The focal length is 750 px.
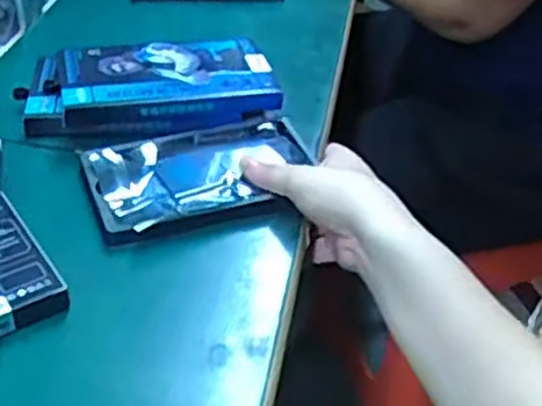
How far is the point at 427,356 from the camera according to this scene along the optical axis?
0.423 metres

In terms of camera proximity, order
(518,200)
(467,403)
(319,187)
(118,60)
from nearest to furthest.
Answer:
(467,403) < (319,187) < (118,60) < (518,200)

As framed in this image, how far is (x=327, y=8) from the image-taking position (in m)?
0.802

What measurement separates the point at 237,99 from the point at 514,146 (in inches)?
15.91

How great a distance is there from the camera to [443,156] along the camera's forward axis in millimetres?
811

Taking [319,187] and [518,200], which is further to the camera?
[518,200]

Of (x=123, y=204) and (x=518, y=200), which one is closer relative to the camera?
(x=123, y=204)

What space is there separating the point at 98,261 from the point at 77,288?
0.087 ft

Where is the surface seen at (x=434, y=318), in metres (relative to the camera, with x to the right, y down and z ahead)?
(0.093, 0.066, 0.428)

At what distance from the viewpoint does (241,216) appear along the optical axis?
1.648 feet

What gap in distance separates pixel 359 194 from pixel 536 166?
41.5 centimetres

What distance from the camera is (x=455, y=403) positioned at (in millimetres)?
407

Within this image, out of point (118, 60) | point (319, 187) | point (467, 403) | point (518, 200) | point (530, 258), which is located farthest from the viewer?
point (530, 258)

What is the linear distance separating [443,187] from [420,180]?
0.026 meters

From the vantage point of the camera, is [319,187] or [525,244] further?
[525,244]

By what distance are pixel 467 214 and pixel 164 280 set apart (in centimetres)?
50.8

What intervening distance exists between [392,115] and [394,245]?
1.438ft

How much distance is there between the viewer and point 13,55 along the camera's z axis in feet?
2.387

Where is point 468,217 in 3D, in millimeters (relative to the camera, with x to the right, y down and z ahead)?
(227, 17, 870)

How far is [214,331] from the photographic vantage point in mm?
422

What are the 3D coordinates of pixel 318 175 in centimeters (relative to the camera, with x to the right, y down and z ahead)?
(3.1, -1.8, 48.2)

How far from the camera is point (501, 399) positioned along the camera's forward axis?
1.295 ft

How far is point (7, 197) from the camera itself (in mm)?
483
